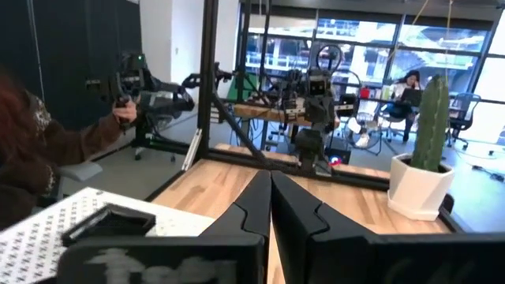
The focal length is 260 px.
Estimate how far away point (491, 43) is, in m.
4.05
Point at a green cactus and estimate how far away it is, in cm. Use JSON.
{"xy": [423, 158], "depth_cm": 65.7}
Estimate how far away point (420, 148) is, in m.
0.67
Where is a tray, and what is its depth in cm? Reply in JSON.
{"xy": [39, 241], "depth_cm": 26.1}
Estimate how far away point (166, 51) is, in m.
4.22
